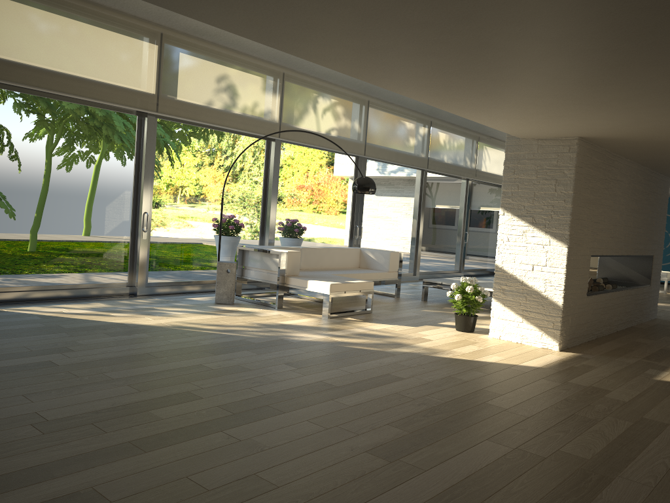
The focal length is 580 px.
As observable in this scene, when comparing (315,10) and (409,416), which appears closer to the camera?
(315,10)

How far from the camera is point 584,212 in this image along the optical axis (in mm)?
5497

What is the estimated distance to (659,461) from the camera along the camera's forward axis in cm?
283

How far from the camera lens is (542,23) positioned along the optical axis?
247 centimetres

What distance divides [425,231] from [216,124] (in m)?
5.30

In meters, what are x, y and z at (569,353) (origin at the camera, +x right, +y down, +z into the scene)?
(2.12, 0.99, 5.26)

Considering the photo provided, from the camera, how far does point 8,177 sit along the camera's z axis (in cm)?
563

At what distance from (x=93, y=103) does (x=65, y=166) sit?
74 cm

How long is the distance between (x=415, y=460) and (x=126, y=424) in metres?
1.38

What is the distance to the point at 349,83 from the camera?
28.0 feet

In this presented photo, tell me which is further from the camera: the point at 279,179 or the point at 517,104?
the point at 279,179

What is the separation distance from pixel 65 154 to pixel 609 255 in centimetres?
585

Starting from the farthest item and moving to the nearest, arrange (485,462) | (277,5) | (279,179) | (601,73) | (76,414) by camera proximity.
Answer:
(279,179), (601,73), (76,414), (485,462), (277,5)

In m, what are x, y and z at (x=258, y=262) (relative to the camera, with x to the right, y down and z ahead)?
(-0.91, 0.22, 6.87)

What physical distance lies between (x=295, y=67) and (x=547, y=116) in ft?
14.0

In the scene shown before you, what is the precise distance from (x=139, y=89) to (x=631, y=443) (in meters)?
5.62

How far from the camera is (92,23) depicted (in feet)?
19.3

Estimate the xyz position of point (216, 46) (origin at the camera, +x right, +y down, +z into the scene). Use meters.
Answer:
(-1.42, -2.37, 6.99)

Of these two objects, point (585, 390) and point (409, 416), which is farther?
point (585, 390)

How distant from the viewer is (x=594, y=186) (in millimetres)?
5651

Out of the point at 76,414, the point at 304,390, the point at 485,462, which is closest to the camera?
the point at 485,462

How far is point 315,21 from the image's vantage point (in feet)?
8.72

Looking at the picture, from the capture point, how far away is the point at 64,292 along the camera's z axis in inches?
240
